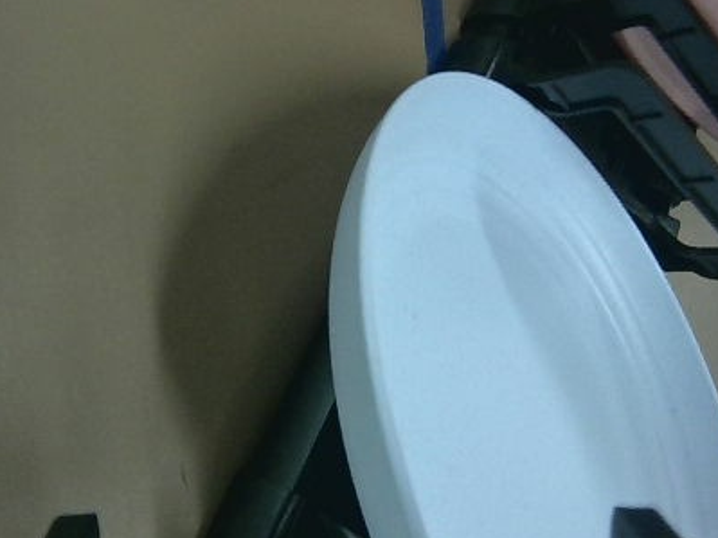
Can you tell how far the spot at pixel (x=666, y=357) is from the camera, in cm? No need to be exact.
31
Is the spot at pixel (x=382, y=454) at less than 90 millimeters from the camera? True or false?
False
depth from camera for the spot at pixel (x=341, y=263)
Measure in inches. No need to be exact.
7
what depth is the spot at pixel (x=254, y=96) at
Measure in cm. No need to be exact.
24
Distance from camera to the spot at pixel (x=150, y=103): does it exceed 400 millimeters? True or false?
False
